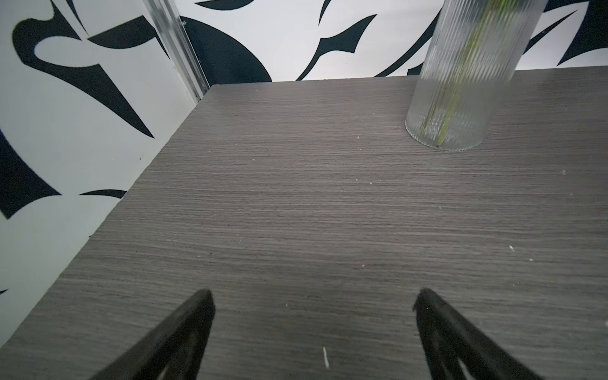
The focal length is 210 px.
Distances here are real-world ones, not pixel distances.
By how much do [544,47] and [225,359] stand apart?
0.586 meters

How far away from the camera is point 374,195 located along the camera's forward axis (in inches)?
8.58

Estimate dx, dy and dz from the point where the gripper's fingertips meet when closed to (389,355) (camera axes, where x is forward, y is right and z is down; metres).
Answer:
(0.043, 0.051, 0.053)

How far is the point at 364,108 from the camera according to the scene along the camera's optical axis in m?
0.324

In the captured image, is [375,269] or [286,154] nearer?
[375,269]

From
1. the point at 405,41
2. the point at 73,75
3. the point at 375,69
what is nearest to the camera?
the point at 73,75

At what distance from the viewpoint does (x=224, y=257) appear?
19.2 cm

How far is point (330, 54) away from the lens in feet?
1.305

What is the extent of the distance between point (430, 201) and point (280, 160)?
0.172 metres

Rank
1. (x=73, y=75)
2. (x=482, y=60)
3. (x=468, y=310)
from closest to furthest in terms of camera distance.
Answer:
(x=468, y=310)
(x=482, y=60)
(x=73, y=75)

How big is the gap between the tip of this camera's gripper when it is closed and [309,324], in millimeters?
73

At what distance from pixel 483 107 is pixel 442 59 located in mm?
67

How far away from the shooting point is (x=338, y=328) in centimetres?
14.9

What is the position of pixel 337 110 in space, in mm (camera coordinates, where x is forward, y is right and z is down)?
(331, 40, -104)

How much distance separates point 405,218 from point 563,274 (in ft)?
0.360

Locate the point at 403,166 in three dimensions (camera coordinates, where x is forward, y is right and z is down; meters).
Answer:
(0.239, 0.103, -0.016)

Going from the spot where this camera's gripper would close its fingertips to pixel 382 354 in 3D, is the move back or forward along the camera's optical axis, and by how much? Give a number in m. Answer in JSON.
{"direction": "forward", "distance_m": 0.043}

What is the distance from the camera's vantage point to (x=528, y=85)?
320mm

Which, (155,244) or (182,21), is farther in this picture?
(182,21)

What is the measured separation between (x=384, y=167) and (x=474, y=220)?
0.094m

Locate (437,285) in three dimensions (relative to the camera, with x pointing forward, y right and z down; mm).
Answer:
(159, 94, 72)

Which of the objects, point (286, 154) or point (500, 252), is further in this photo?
point (286, 154)

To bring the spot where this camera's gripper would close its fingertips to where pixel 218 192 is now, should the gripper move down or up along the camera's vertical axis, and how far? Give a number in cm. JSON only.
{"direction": "up", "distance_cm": 3.9}

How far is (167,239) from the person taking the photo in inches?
8.36

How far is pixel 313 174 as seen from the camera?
0.247 m

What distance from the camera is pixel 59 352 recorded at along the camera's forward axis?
158 mm

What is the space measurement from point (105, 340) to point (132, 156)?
0.830ft
